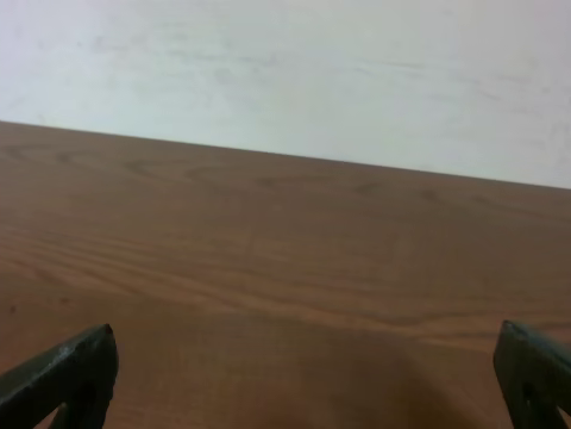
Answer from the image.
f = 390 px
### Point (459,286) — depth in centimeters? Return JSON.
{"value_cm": 36.3}

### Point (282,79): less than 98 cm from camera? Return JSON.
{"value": true}

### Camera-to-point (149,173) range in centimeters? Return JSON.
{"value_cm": 53.7}

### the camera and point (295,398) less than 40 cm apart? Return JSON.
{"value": true}

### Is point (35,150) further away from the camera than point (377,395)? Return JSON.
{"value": true}

